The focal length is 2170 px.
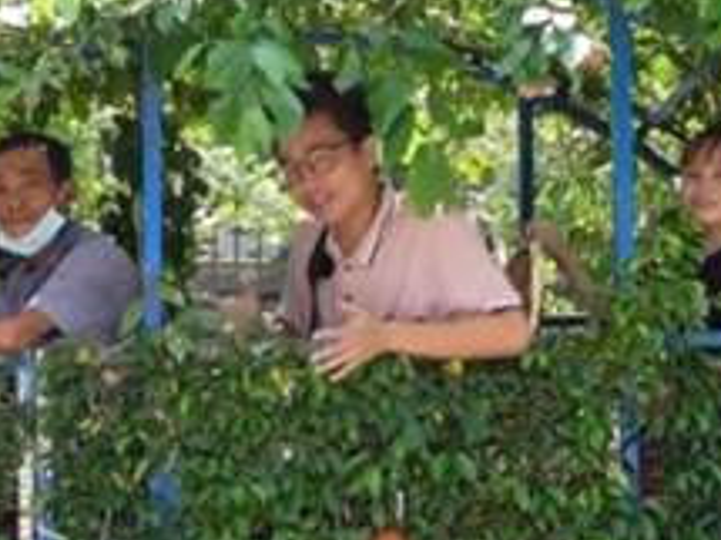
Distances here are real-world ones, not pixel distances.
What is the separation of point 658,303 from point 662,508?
0.42 meters

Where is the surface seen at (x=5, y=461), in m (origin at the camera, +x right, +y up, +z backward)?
(-0.73, -0.39, -4.40)

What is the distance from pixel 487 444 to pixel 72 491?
86cm

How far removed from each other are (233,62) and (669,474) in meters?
1.30

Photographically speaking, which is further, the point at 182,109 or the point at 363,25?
the point at 182,109

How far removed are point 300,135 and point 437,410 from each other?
686mm

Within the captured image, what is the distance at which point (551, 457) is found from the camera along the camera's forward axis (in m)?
4.52

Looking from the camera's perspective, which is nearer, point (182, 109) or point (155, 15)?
point (155, 15)

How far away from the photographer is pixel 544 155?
5725 millimetres

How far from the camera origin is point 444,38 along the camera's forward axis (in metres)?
4.34

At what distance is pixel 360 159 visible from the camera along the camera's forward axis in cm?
476

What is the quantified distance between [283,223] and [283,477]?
1.87 m

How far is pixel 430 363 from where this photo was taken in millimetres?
4498

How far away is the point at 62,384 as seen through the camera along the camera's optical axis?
4.40 metres

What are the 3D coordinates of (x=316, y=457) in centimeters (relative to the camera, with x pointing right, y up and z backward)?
(-9, -38, -441)

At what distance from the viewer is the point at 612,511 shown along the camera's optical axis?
15.0 ft

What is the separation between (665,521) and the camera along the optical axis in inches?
180

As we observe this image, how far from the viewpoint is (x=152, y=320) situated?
4.49 meters

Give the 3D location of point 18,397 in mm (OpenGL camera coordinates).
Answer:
(-706, -263, -4439)

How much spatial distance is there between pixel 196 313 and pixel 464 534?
717mm
